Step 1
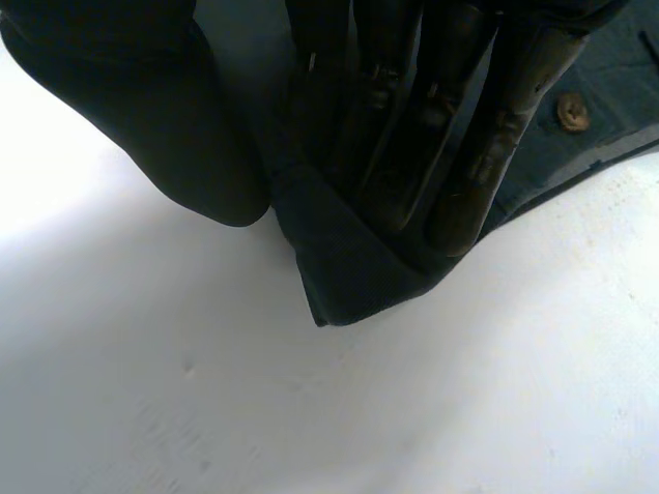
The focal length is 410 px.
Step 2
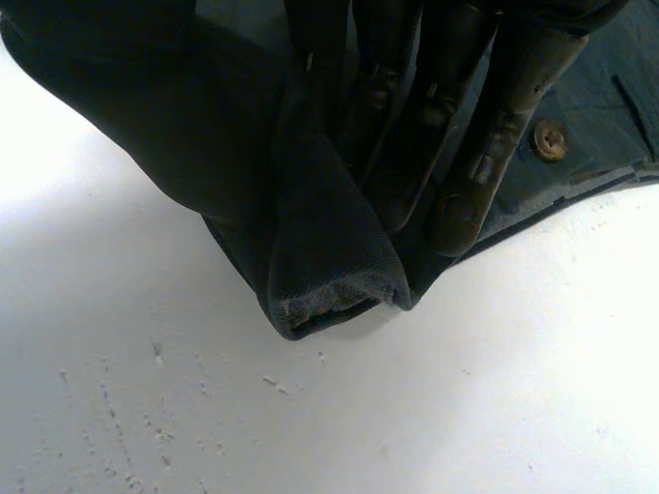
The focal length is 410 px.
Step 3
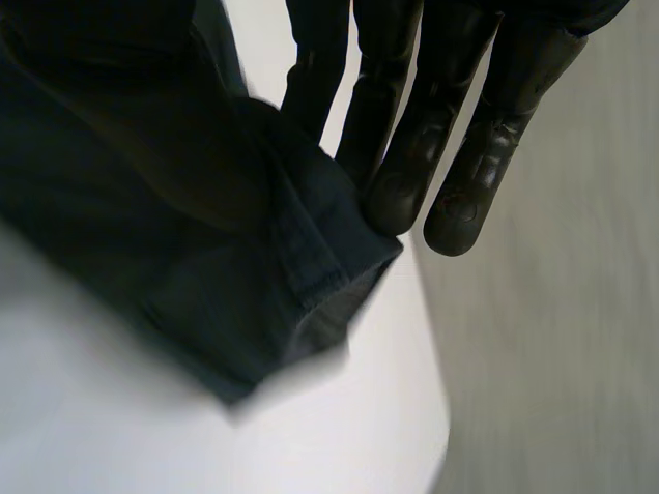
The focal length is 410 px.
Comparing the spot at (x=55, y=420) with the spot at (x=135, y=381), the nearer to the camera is the spot at (x=55, y=420).
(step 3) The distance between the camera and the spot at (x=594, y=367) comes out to 0.571 m.
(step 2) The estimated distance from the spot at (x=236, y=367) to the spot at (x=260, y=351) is 0.008 m.
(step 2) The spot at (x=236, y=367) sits 0.111 m from the camera.
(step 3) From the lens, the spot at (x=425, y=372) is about 0.627 m away.
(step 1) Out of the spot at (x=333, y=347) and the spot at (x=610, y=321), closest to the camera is the spot at (x=333, y=347).
